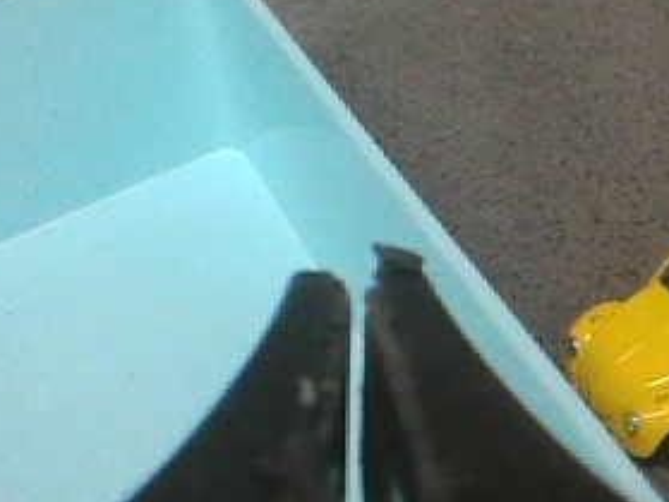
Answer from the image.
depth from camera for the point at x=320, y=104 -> About 32.4 cm.
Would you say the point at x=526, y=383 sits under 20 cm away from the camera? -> No.
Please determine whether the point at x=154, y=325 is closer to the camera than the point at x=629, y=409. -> No.
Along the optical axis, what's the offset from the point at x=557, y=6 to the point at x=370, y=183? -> About -20.7 cm.
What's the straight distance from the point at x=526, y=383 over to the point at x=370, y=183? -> About 7.8 cm.
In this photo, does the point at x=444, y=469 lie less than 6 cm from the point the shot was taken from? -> No.
